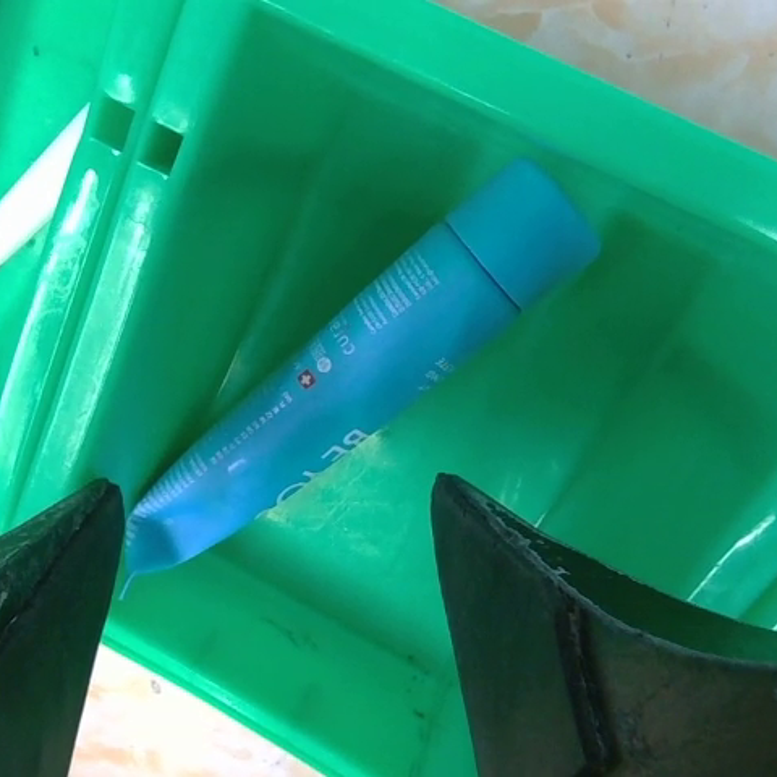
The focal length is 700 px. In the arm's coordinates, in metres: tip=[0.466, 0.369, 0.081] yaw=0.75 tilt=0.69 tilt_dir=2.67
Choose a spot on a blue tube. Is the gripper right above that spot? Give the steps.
Blue tube: pixel (513, 242)
Where the gripper would land: (303, 455)
Error right in the image ≈ 0.046 m
Error up in the image ≈ 0.052 m
Image right, in the arm's axes = (cos(yaw), sin(yaw)) = (cos(0.75), sin(0.75)) = (0.732, 0.682)
Image up, in the arm's axes = (-sin(yaw), cos(yaw)) = (-0.682, 0.732)
Move = error right × image right + error up × image up = 0.046 × (0.732, 0.682) + 0.052 × (-0.682, 0.732) = (-0.002, 0.069) m
New position = tip + move = (0.466, 0.369) + (-0.002, 0.069) = (0.464, 0.438) m
Distance to move = √((-0.002)² + 0.069²) = 0.069 m
Lined up (within 0.02 m)? 0.069 ≥ 0.02, so no
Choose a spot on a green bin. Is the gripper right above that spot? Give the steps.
Green bin: pixel (714, 413)
Where the gripper would land: (303, 455)
Error right in the image ≈ 0.094 m
Error up in the image ≈ 0.013 m
Image right, in the arm's axes = (cos(yaw), sin(yaw)) = (cos(0.75), sin(0.75)) = (0.732, 0.682)
Image up, in the arm's axes = (-sin(yaw), cos(yaw)) = (-0.682, 0.732)
Move = error right × image right + error up × image up = 0.094 × (0.732, 0.682) + 0.013 × (-0.682, 0.732) = (0.060, 0.074) m
New position = tip + move = (0.466, 0.369) + (0.060, 0.074) = (0.526, 0.443) m
Distance to move = √(0.060² + 0.074²) = 0.095 m
Lined up (within 0.02 m)? 0.095 ≥ 0.02, so no
